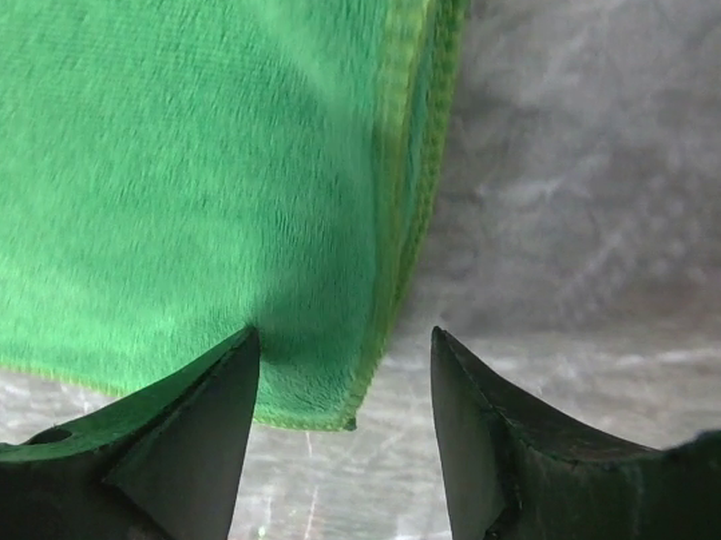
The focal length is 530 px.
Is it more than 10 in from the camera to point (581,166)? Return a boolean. False
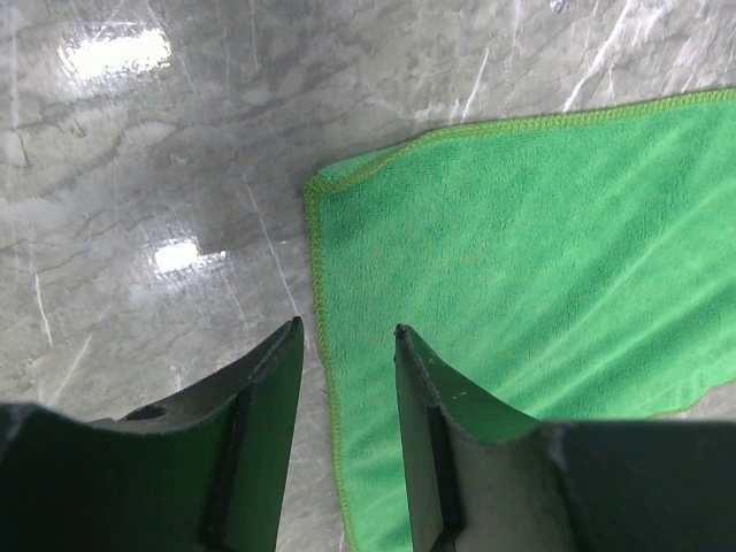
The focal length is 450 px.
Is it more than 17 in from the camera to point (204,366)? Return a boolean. False
